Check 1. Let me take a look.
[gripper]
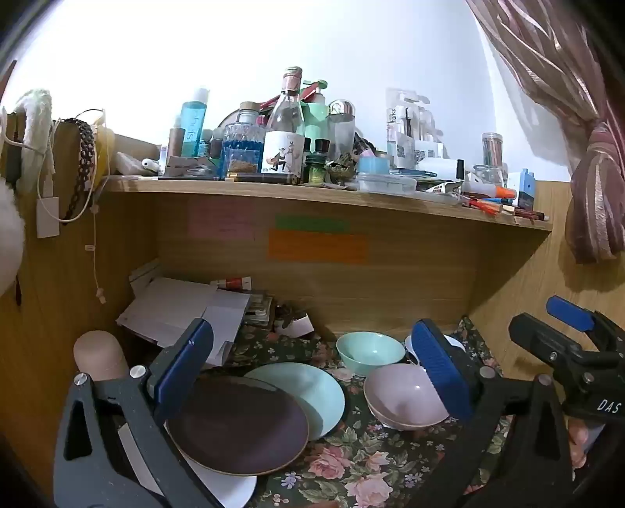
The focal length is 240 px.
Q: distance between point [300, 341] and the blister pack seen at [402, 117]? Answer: 473 millimetres
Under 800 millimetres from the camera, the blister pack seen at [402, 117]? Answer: yep
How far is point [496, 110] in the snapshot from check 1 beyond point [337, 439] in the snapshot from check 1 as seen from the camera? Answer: 159 millimetres
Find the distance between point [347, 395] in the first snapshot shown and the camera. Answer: 367 millimetres
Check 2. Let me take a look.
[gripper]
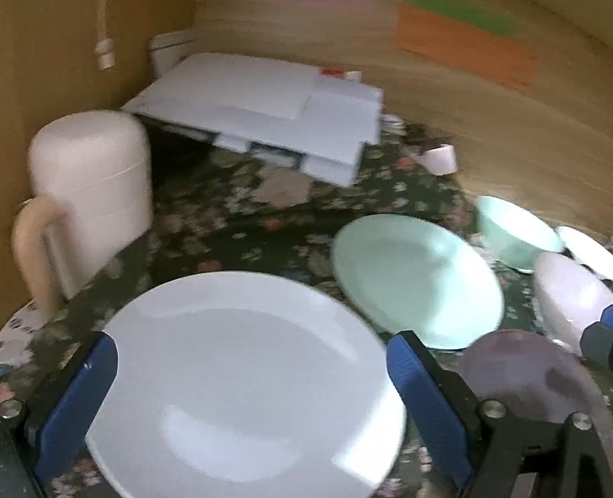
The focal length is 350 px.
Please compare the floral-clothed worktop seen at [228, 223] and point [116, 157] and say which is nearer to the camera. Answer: point [116, 157]
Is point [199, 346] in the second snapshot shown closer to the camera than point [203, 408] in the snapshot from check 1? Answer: yep
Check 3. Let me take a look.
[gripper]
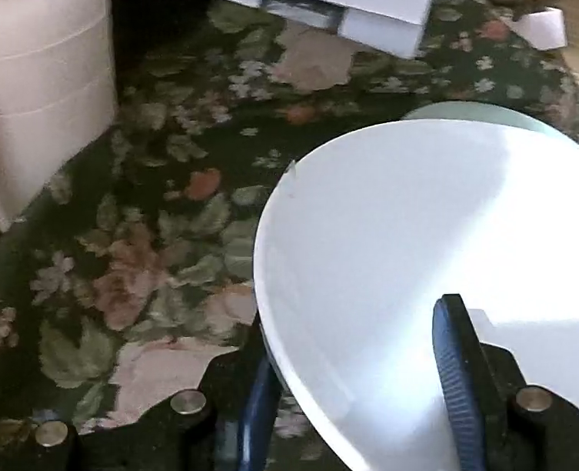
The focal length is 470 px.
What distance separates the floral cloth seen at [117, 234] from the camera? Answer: 225 millimetres
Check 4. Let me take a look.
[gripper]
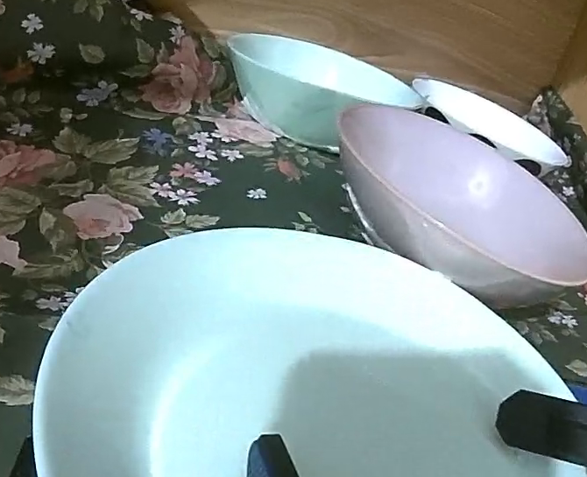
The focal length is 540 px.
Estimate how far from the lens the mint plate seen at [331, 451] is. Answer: 143 millimetres
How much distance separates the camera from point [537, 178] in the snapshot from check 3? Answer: 171 millimetres
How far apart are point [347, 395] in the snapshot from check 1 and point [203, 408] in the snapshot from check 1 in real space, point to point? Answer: 247 millimetres
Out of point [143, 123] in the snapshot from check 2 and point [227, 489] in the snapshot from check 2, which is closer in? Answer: point [227, 489] in the snapshot from check 2
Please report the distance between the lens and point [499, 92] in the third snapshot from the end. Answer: 393 millimetres
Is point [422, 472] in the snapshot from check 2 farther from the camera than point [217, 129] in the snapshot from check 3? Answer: nope
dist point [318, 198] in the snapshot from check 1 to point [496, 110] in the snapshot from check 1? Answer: 634 millimetres
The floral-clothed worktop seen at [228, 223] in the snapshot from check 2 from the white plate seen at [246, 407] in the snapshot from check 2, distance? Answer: 198 millimetres
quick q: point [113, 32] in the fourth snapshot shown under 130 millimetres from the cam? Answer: nope
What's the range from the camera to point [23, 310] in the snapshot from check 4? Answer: 180 millimetres
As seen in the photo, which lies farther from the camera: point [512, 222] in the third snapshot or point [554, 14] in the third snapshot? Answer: point [554, 14] in the third snapshot
